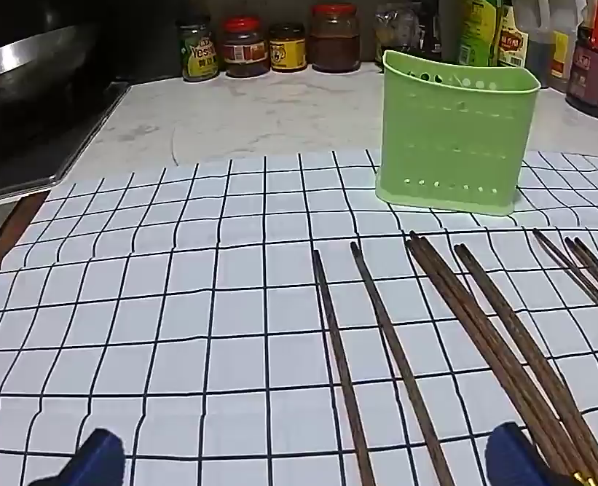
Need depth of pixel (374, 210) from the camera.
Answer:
Estimated at 42.2 cm.
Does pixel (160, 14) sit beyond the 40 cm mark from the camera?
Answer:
Yes.
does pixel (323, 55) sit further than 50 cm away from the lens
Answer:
Yes.
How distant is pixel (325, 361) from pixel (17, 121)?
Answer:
63.9 cm
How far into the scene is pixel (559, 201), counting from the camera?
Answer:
Its depth is about 43.5 cm.
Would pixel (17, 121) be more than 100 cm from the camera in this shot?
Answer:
No.
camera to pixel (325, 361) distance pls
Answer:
Somewhere near 28.1 cm.
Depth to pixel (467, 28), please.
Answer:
It's roughly 76.7 cm from the lens.
